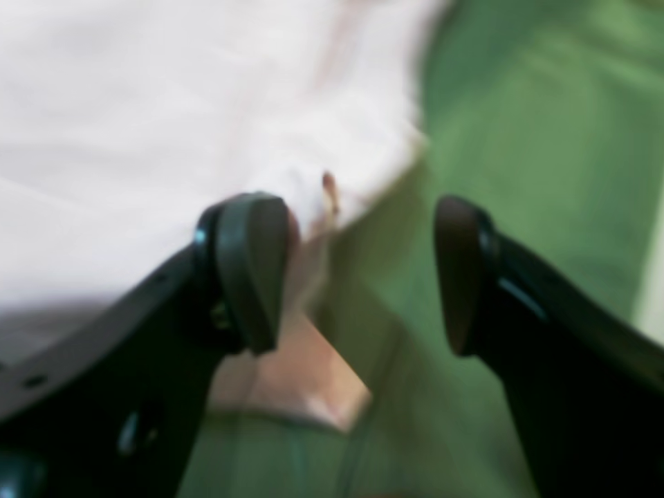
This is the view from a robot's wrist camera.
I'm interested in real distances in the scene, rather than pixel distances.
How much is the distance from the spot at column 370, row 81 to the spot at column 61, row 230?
7.7 inches

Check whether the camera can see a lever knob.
no

